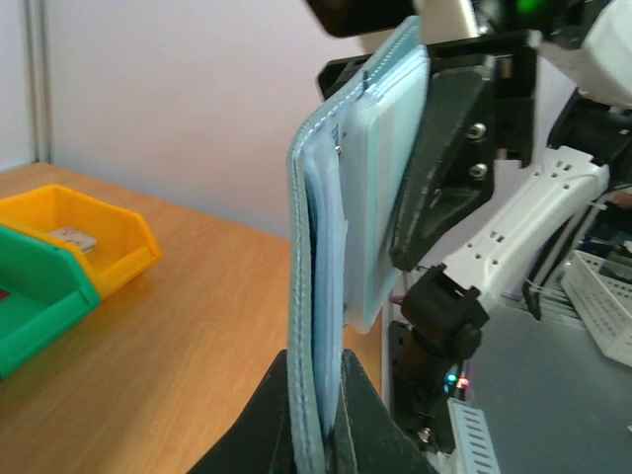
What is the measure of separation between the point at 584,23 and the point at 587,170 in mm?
214

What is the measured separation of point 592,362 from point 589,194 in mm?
372

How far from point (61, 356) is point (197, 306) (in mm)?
161

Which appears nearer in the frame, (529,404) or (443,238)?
(529,404)

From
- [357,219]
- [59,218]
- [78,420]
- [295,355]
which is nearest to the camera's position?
[295,355]

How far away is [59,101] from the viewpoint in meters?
0.736

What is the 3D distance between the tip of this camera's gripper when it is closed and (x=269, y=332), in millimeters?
424

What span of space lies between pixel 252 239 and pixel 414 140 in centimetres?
58.4

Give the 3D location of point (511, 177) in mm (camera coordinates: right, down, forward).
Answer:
(332, -95, 643)

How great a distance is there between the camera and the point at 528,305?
2.353 feet

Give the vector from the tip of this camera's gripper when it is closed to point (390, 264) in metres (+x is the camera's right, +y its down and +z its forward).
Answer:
(0.029, -0.022, 0.055)

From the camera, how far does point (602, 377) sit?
0.593 m

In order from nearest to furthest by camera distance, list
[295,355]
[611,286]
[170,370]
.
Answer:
[295,355], [170,370], [611,286]

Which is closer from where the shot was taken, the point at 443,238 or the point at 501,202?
the point at 501,202

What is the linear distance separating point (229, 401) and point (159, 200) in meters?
0.467

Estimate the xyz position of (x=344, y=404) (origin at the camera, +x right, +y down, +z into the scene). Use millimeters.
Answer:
(5, 30, 67)

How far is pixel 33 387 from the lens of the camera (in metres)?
0.359

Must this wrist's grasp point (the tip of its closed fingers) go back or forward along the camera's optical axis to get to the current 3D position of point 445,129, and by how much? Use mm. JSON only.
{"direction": "forward", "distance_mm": 46}

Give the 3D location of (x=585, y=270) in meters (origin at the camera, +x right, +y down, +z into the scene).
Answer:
(0.551, 0.073, 0.774)

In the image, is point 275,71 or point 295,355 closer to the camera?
point 295,355

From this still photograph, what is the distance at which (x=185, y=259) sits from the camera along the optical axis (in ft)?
1.968

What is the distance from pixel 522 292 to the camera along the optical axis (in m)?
0.733

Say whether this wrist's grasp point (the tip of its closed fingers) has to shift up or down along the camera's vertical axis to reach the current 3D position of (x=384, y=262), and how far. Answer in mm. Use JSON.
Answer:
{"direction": "up", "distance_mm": 23}

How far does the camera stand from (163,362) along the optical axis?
421 millimetres

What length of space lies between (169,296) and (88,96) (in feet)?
1.515

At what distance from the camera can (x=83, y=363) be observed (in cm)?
39.3

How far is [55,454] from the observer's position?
315 mm
